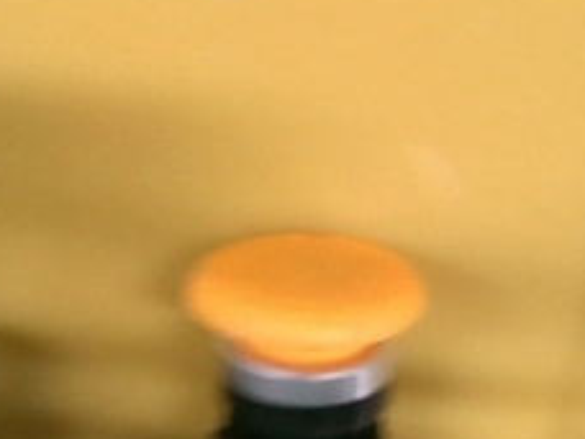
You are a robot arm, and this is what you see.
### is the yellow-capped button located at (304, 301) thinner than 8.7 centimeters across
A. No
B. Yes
B

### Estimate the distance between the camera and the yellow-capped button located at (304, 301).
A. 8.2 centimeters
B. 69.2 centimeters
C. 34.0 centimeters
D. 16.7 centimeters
D

